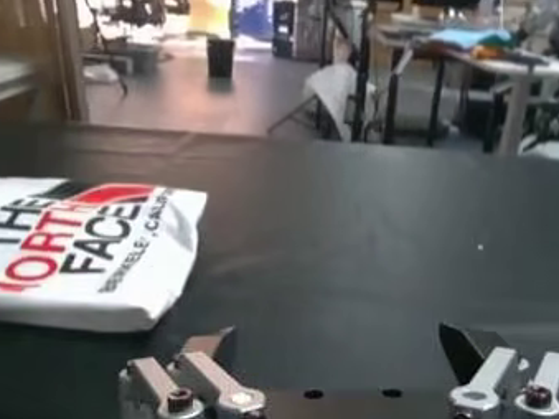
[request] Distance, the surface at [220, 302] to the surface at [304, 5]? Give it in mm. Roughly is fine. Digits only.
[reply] 6510
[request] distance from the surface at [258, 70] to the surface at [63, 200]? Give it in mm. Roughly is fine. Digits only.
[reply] 5542
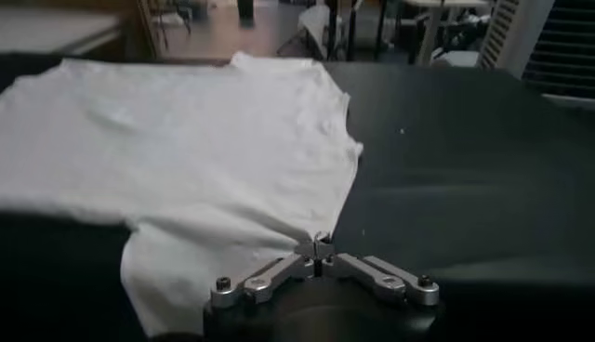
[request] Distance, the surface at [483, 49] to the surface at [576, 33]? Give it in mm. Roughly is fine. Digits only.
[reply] 389
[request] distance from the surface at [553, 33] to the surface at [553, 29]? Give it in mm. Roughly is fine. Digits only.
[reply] 14
